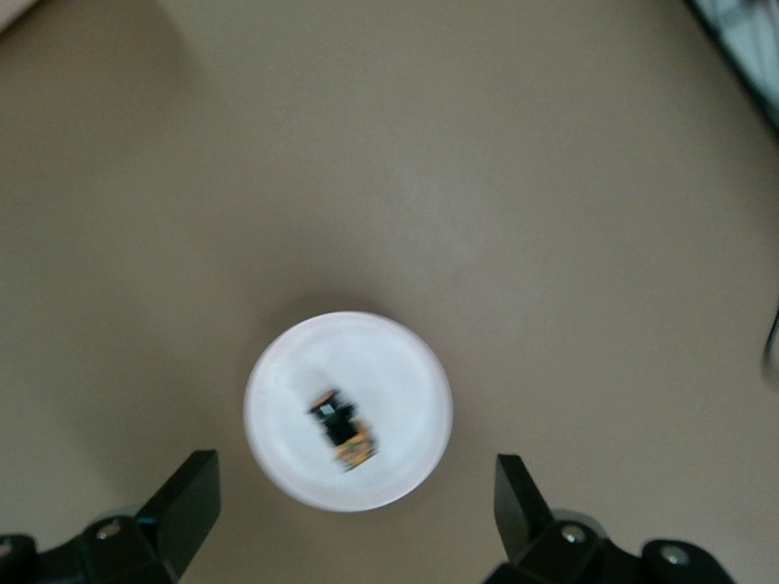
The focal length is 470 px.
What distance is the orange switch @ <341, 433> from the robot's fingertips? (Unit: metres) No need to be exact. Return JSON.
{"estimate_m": 0.26}

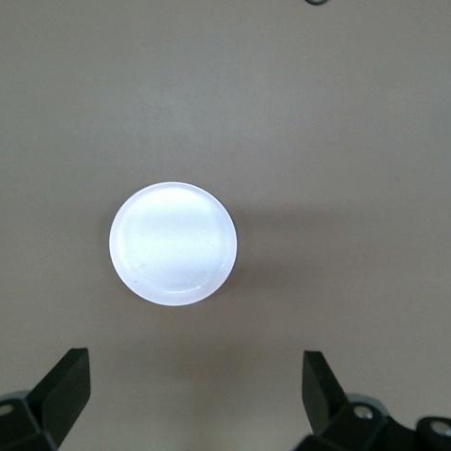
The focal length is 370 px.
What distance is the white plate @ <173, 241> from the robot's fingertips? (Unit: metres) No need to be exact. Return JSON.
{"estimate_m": 0.38}

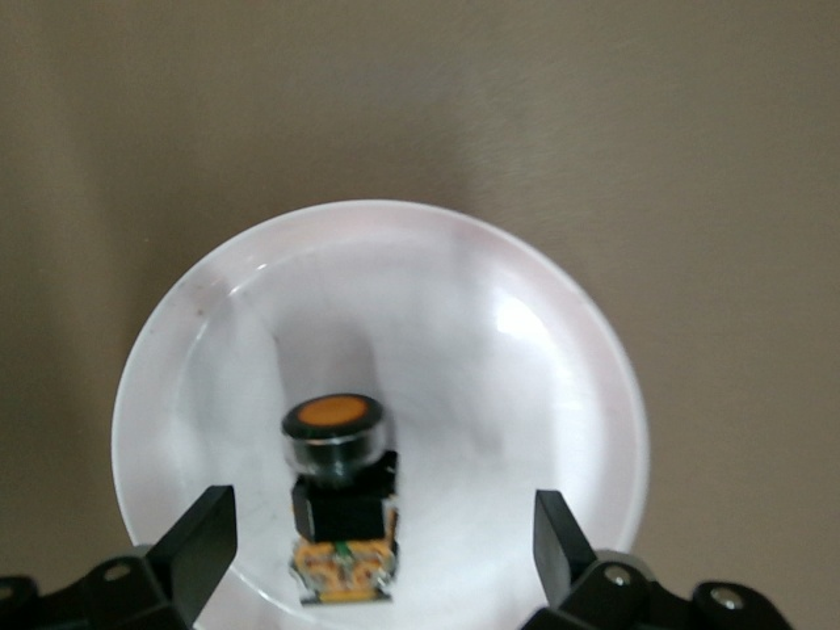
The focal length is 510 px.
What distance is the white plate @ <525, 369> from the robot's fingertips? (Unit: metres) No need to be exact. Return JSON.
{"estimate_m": 0.07}

